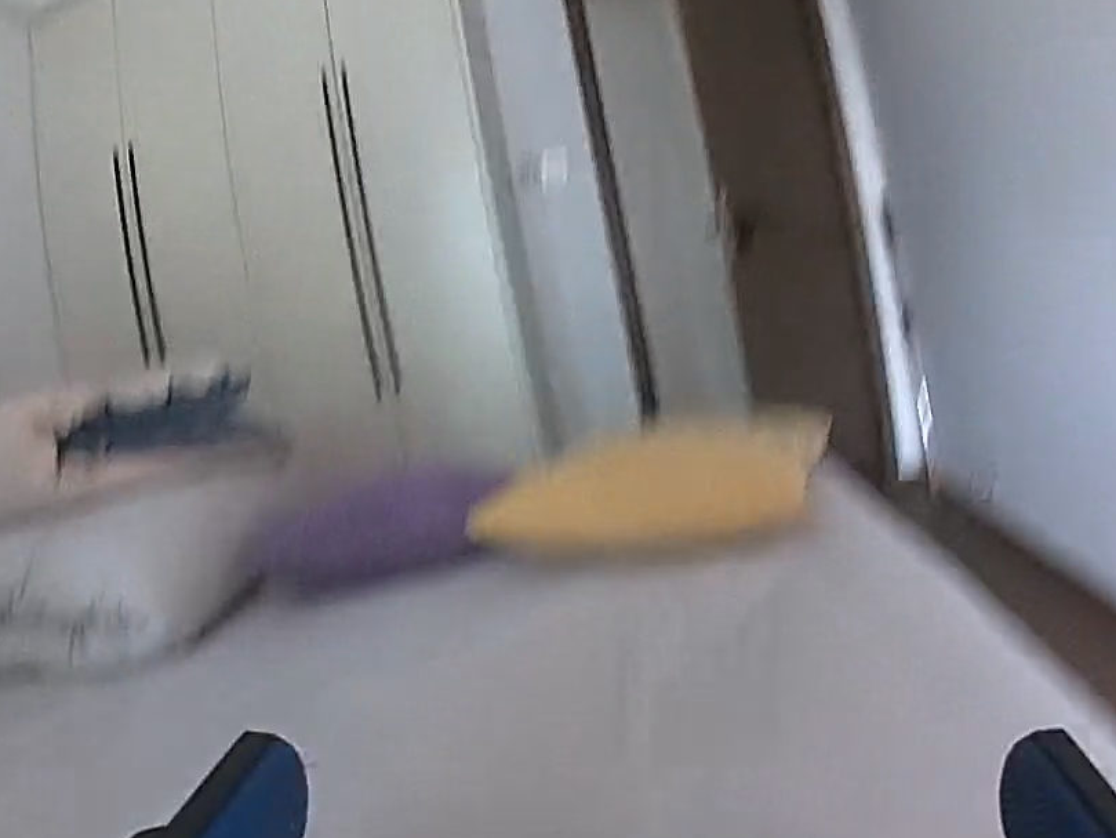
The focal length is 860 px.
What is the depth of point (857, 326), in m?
2.823
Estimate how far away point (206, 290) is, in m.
2.339
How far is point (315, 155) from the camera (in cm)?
231.7
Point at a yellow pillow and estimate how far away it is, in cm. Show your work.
Position in the image: (666, 486)
Endpoints: (485, 501), (809, 473)
Span in the image = sqrt((809 - 485)**2 + (501 - 473)**2) = 325 px
True span ~ 42.0 cm
Distance = focal length * true span / span in the image = 860 * 42.0 / 325 = 111.1 cm
